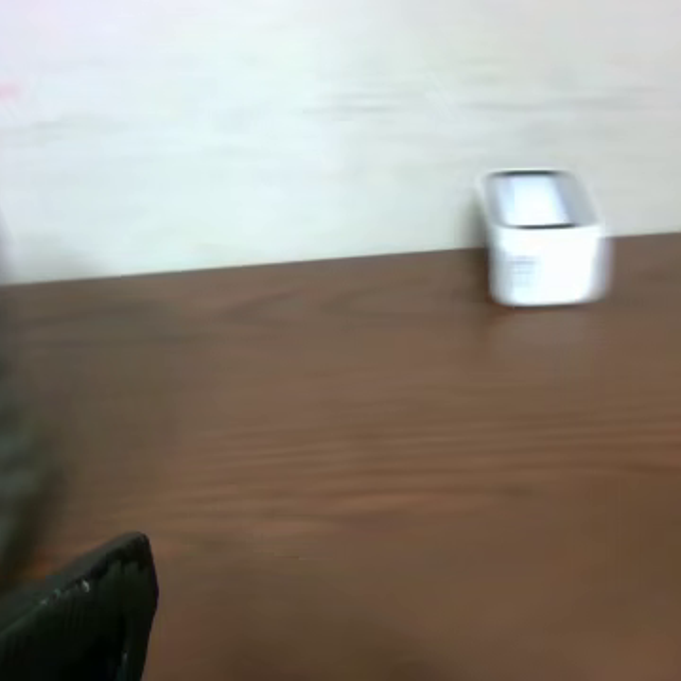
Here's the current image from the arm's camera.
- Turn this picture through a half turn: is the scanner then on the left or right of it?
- Left.
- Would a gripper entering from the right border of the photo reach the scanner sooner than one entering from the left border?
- Yes.
